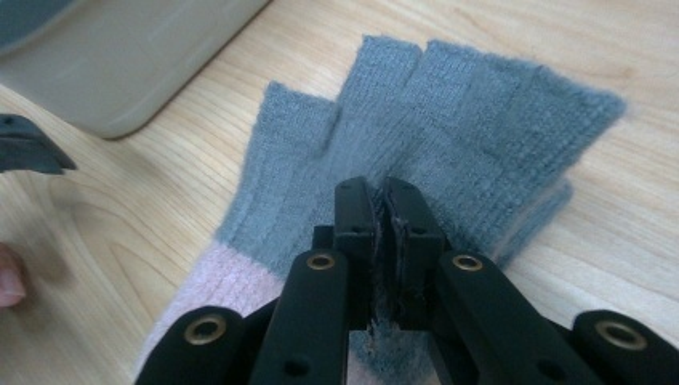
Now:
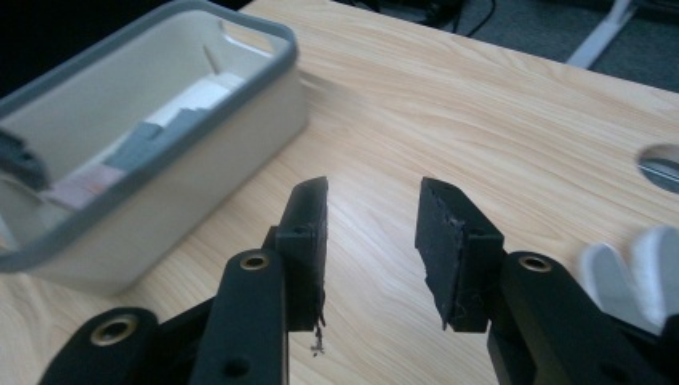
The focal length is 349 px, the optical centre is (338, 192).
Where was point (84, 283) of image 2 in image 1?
[81, 101]
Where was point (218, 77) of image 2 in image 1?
out of view
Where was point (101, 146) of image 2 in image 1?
out of view
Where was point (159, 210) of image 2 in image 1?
[173, 0]
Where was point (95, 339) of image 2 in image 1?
on the gripper
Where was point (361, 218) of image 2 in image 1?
[444, 19]
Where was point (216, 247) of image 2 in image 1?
[252, 70]
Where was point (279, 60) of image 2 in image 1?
out of view
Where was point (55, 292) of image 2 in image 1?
hidden
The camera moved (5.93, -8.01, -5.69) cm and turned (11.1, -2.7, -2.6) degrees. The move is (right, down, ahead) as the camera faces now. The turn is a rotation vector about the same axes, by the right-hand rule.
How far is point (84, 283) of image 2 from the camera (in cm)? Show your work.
Same point in image 1: (81, 101)
Lens distortion: small
Corrected for the turn = (81, 101) rotated by (-11.1, 2.7, 2.6) degrees = (116, 162)
Parallax in y = 162 - 283 = -121 px
Pixels from centre = 162 - 192 = -30 px
Depth = (focal length * move down - pixels from centre * move ahead) / parallax = (349 * (-8.01) - (-30) * (-5.69)) / (-121) = (-2795.49 - 170.7) / (-121) = -2966.19 / (-121) = 24.5 cm
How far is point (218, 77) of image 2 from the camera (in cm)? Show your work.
Same point in image 1: out of view, so can't triangulate
Depth: about 42.0 cm
